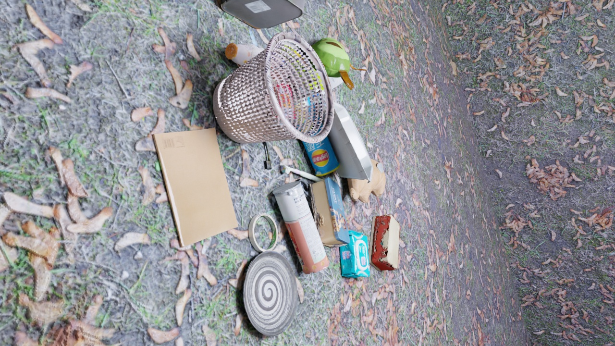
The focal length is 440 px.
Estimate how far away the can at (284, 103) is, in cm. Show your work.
Edge pixels: (280, 83), (294, 121)
Physical size parallel to the image plane ~ 9.8 cm
Size in the image = sqrt((294 - 280)**2 + (121 - 83)**2) = 40 px
Depth = focal length * physical size / size in the image = 440 * 9.8 / 40 = 107.8 cm
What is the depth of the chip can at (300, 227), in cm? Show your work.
Edge pixels: (285, 184), (318, 271)
Physical size parallel to the image plane ~ 22.2 cm
Size in the image = sqrt((318 - 285)**2 + (271 - 184)**2) = 93 px
Depth = focal length * physical size / size in the image = 440 * 22.2 / 93 = 105.0 cm
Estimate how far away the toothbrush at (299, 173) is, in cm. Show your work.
Edge pixels: (280, 168), (322, 179)
Physical size parallel to the image plane ~ 11.4 cm
Size in the image = sqrt((322 - 280)**2 + (179 - 168)**2) = 43 px
Depth = focal length * physical size / size in the image = 440 * 11.4 / 43 = 116.7 cm
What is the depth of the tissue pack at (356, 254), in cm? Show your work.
Edge pixels: (352, 230), (355, 278)
Physical size parallel to the image plane ~ 13.5 cm
Size in the image = sqrt((355 - 352)**2 + (278 - 230)**2) = 48 px
Depth = focal length * physical size / size in the image = 440 * 13.5 / 48 = 123.8 cm
